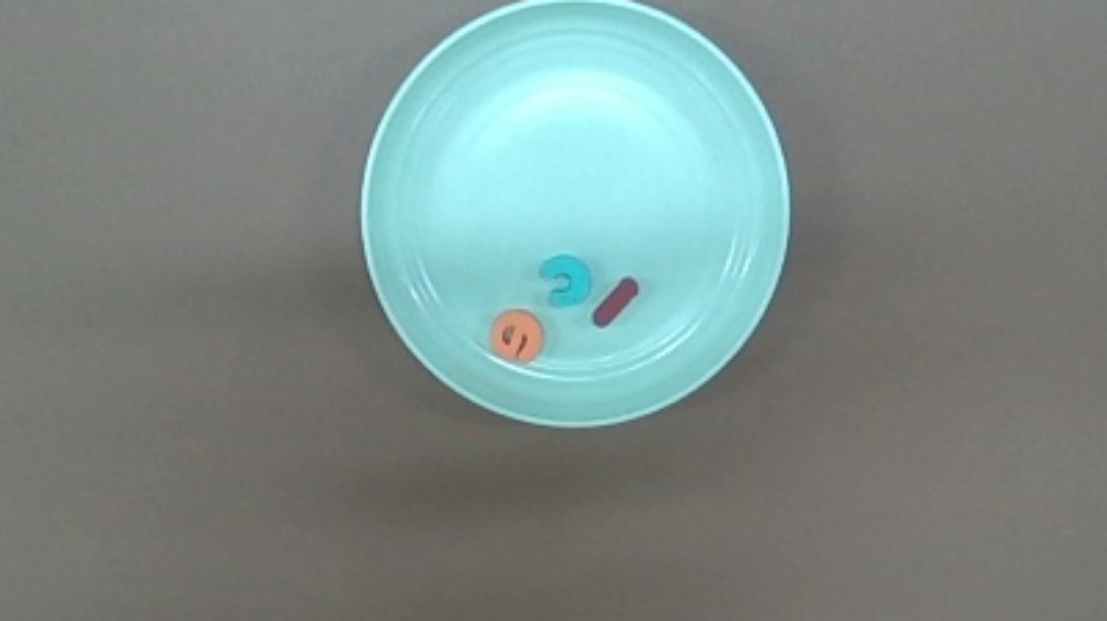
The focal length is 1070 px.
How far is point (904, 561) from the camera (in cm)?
59.3
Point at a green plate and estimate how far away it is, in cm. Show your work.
Location: (575, 131)
Opposite edges: (423, 362), (728, 58)
Size in the image = sqrt((728 - 423)**2 + (362 - 58)**2) = 431 px
Real size ~ 19.7 cm
Depth = focal length * real size / size in the image = 1070 * 19.7 / 431 = 48.9 cm
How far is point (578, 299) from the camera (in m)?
0.52
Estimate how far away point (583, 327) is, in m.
0.53
